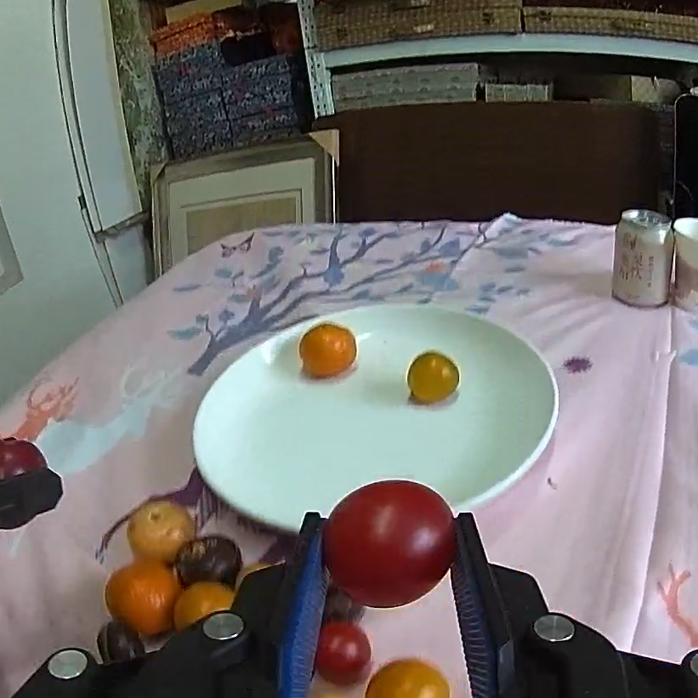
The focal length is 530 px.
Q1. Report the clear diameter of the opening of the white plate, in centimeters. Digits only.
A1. 24

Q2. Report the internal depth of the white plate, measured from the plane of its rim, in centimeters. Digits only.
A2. 3

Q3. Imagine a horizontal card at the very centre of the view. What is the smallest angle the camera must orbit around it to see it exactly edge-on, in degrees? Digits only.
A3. 30

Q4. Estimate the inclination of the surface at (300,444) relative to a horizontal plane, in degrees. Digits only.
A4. 1

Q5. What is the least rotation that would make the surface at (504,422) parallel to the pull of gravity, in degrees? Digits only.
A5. 64

